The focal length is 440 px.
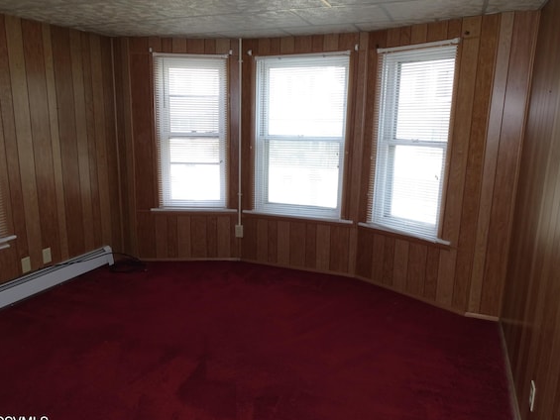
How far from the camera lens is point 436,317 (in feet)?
11.1

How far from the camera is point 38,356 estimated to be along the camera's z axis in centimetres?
271

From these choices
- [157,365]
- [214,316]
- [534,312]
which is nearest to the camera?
[534,312]

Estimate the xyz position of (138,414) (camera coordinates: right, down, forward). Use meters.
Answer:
(-0.72, 1.04, 2.22)

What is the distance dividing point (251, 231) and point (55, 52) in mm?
2375

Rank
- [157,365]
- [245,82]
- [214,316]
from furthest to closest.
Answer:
[245,82]
[214,316]
[157,365]

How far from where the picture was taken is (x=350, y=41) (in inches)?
150

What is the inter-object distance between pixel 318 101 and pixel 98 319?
260 cm

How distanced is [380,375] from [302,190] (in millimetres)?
2051

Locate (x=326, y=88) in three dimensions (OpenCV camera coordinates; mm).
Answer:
(420, -1098, 3980)

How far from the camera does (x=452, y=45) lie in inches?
129

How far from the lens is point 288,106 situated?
4.13 metres

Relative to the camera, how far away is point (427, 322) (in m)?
3.31

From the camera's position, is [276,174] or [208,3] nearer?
[208,3]

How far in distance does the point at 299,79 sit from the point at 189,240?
194 cm

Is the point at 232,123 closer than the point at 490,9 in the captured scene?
No

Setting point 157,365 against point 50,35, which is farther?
point 50,35

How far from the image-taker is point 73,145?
153 inches

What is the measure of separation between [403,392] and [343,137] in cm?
227

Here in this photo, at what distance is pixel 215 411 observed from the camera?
7.45 feet

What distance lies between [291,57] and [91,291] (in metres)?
2.72

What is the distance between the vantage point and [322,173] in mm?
4155

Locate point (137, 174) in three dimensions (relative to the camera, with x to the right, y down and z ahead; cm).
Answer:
(-144, -35, 438)
